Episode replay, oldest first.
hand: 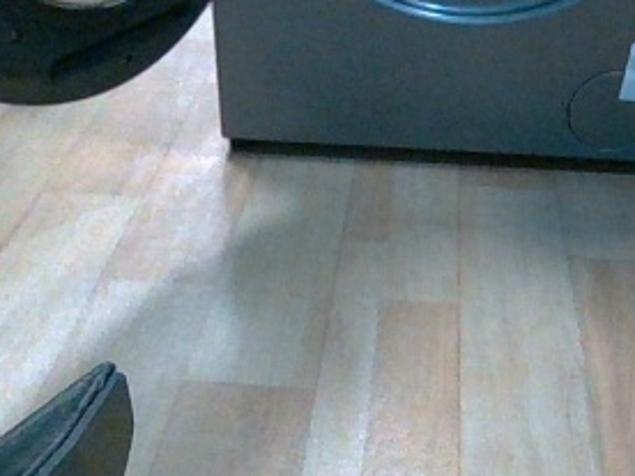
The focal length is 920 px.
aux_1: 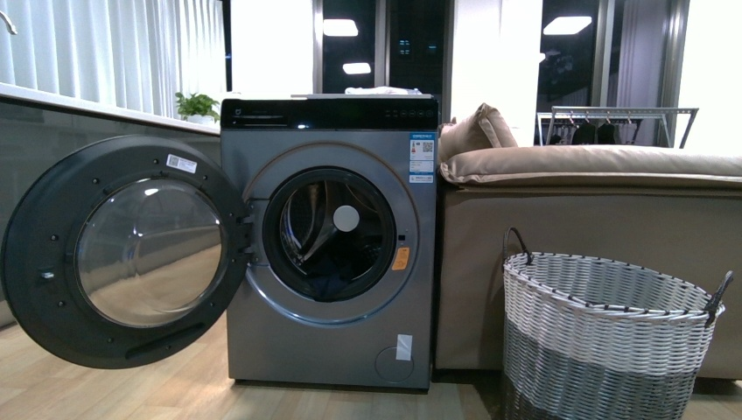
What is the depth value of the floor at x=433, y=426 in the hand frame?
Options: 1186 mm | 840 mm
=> 840 mm
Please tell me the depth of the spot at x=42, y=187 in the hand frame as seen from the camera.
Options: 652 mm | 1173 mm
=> 1173 mm
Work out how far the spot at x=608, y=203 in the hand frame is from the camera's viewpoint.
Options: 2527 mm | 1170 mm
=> 1170 mm
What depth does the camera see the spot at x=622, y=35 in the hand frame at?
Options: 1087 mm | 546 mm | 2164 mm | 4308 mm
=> 1087 mm
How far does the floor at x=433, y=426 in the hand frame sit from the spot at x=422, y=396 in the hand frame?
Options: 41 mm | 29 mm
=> 41 mm
